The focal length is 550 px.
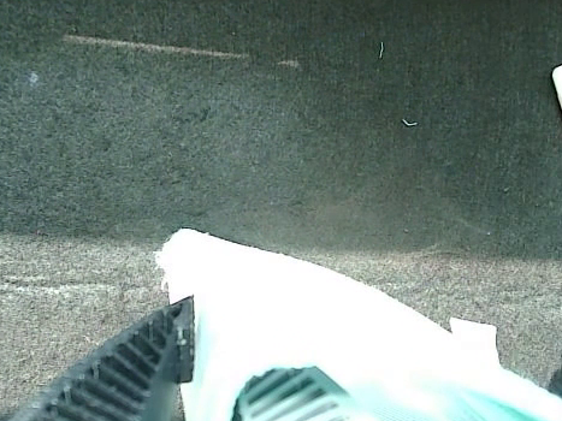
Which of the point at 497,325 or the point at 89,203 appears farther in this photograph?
the point at 497,325

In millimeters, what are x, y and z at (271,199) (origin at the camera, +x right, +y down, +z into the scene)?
(-4, -5, 234)

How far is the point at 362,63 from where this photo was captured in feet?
0.764

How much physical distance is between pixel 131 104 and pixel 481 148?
0.151 meters

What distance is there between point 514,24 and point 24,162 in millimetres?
211

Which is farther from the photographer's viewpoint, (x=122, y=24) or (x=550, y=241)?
(x=550, y=241)

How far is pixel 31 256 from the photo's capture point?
0.218 meters

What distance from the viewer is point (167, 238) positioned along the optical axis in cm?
22.8

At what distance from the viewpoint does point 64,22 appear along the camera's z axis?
0.208 metres

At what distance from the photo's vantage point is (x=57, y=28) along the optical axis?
20.8 cm

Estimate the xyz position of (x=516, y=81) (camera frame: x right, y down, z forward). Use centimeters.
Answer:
(10.1, -5.5, 24.7)

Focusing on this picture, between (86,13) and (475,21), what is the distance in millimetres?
159

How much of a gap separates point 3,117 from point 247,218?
0.346 ft

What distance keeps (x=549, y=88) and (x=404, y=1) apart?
0.247 ft

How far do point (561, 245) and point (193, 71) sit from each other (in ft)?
0.605

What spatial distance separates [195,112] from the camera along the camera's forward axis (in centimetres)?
22.3

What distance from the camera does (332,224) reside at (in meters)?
0.241

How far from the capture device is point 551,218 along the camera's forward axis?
0.261m

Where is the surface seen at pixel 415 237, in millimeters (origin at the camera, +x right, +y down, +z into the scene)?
(60, 12, 250)

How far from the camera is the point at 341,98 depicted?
233 millimetres
